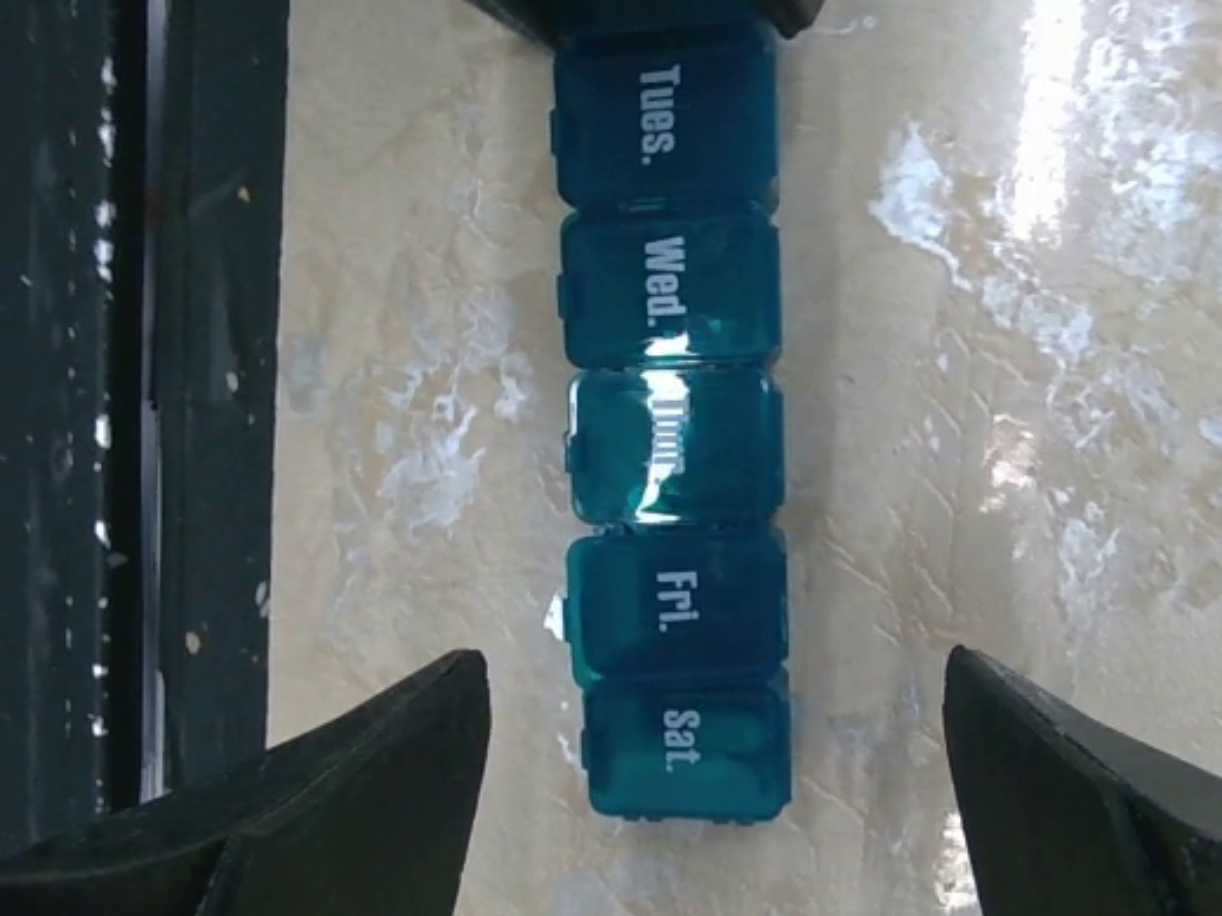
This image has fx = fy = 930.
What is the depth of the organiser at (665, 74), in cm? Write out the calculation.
True size ≈ 3.9 cm
Edge pixels: (570, 402), (779, 397)
Apparent size = √((779 - 570)² + (402 - 397)²) = 209 px
Depth = focal length × true size / apparent size = 930 × 3.9 / 209 = 17.4 cm
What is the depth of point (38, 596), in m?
0.222
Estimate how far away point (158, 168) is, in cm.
21.6
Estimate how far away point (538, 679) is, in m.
0.209
